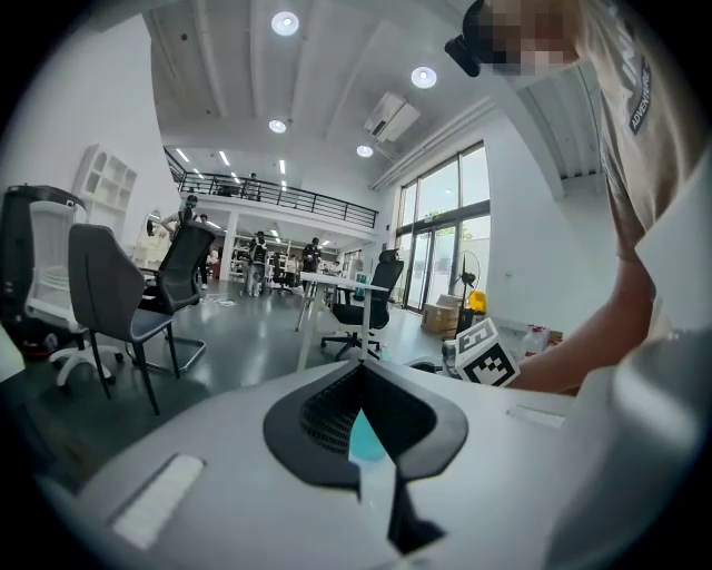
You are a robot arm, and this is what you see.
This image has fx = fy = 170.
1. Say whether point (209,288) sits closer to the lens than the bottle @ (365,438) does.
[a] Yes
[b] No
[b]
